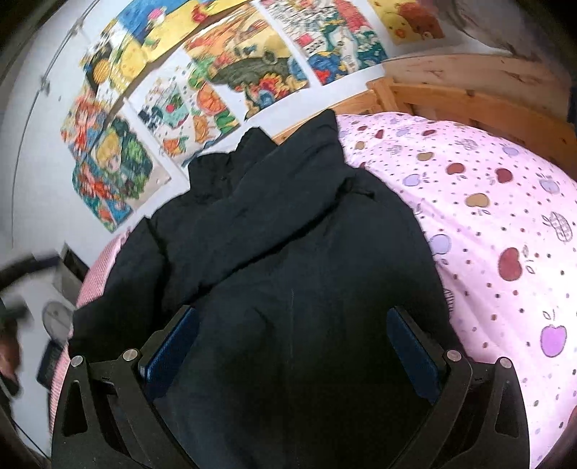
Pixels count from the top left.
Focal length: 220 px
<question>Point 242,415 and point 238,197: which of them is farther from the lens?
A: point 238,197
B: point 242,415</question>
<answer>A</answer>
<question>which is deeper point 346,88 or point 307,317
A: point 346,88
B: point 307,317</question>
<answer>A</answer>
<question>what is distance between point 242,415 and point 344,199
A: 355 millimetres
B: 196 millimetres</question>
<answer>B</answer>
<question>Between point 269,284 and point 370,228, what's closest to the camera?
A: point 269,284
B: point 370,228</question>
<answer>B</answer>
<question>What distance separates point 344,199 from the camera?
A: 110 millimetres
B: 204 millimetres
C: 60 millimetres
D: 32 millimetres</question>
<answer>B</answer>
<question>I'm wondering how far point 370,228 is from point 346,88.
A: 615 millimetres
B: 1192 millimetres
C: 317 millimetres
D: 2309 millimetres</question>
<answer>A</answer>
